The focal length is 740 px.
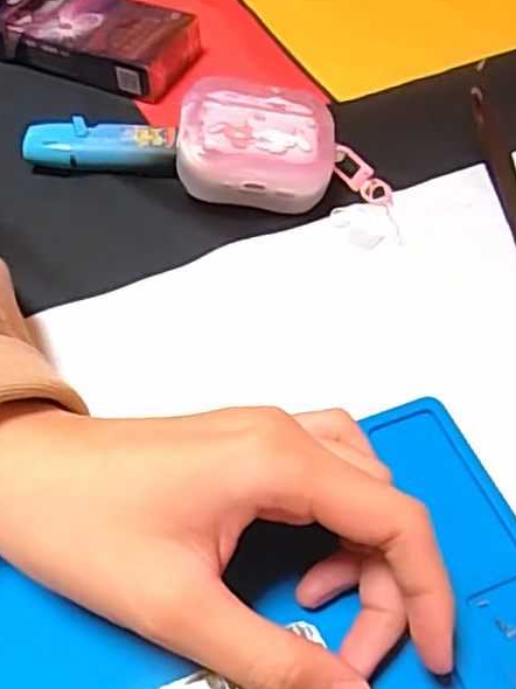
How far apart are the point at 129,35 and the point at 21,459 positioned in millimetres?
262

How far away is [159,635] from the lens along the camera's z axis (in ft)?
0.577

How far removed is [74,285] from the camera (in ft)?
0.977

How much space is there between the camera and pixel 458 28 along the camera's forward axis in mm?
407

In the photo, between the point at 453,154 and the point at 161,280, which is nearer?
the point at 161,280

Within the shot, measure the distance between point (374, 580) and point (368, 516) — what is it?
0.030 metres

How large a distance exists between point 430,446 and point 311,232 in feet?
0.375

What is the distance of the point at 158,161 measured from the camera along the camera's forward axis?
0.337 m

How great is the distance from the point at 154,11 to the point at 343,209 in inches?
6.18

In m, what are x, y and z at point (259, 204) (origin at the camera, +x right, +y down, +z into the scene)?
(0.001, -0.058, 0.318)

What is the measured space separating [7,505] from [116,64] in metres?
0.250

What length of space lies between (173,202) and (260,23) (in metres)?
0.147

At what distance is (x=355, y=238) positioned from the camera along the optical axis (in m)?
0.312

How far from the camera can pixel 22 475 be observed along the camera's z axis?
0.636ft

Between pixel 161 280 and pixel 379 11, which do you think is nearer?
pixel 161 280

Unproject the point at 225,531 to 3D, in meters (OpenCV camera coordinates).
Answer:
(-0.008, 0.047, 0.183)

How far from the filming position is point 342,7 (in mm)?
421

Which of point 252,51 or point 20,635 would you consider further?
point 252,51

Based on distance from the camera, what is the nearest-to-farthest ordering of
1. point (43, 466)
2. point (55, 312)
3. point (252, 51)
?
1. point (43, 466)
2. point (55, 312)
3. point (252, 51)

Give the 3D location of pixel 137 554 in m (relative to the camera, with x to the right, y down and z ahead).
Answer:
(-0.030, 0.052, 0.180)

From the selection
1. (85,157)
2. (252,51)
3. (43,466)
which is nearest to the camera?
(43,466)

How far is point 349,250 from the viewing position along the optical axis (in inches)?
12.24

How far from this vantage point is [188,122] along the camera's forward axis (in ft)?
1.016
